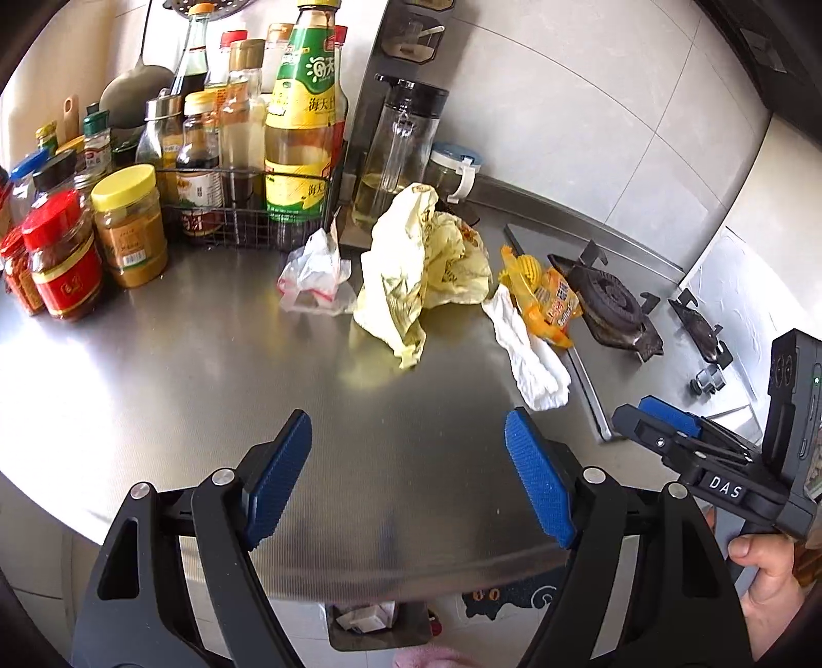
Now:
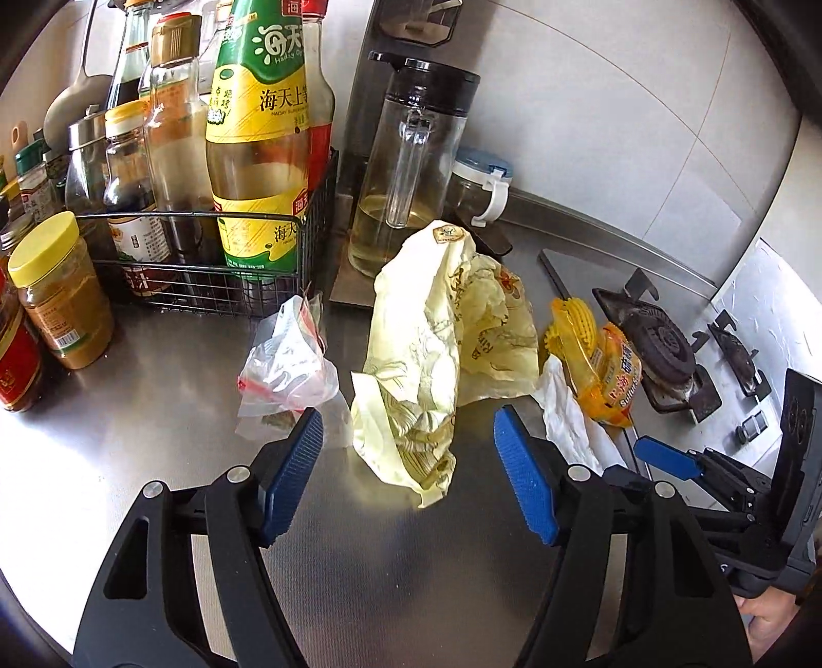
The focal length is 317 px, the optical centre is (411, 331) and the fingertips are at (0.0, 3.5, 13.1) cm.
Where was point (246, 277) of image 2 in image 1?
[284, 219]
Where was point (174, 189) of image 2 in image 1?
[236, 156]
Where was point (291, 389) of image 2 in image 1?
[316, 282]
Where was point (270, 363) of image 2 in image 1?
[301, 269]
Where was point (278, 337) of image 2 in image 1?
[308, 253]
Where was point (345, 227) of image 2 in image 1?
[348, 199]
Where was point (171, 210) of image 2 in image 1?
[233, 170]
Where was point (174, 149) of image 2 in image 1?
[237, 129]
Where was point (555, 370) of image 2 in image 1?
[503, 293]
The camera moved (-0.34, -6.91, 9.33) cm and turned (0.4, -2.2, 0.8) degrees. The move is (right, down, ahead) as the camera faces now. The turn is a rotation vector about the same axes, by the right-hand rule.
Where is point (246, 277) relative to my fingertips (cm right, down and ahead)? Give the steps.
Same point in image 1: (284, 219)
Lens distortion: too large to triangulate
Depth by eye ≈ 19.8 cm
Right of the camera ≈ -11.6 cm
Down from the camera ≈ -3.8 cm
From the fingertips = (right, down, depth) − fingertips = (-11.6, -3.8, 19.8) − (0.0, 3.5, 13.1) = (-11.6, -7.3, 6.7) cm
If I closed now, would that point be between the fingertips? no
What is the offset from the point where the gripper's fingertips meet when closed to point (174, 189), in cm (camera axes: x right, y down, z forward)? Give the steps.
Same point in image 1: (236, 156)
Lens distortion: too large to triangulate
Depth by eye ≈ 15.3 cm
Right of the camera ≈ -16.0 cm
Down from the camera ≈ -9.5 cm
From the fingertips = (right, down, depth) − fingertips = (-16.0, -9.5, 15.3) − (0.0, 3.5, 13.1) = (-16.0, -13.0, 2.2) cm
If I closed now, would that point be between the fingertips? no
